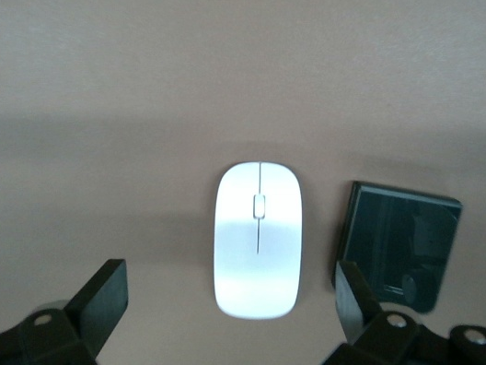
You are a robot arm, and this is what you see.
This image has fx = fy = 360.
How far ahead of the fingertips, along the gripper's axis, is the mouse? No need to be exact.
63 mm.

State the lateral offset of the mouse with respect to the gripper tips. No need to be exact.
Right by 13 mm.

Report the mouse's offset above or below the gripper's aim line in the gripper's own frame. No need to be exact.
Up by 15 mm.

